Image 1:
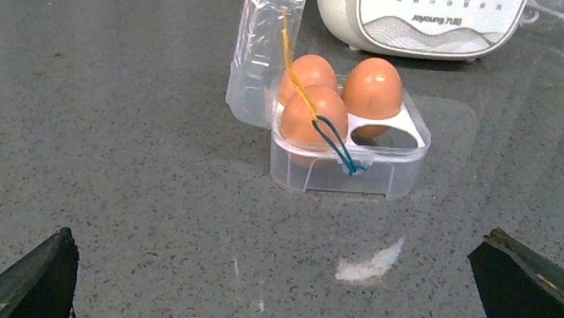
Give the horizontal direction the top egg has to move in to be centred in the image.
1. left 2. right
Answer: 1
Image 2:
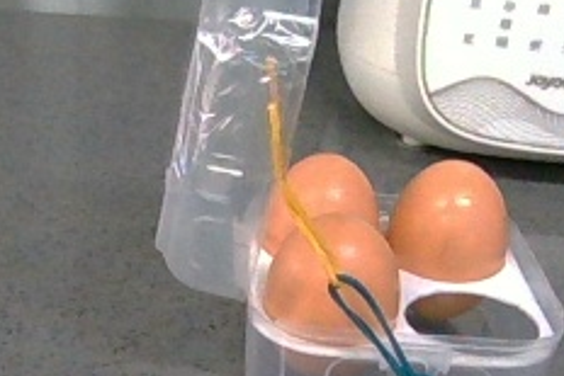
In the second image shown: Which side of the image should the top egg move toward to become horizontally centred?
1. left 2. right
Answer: 1
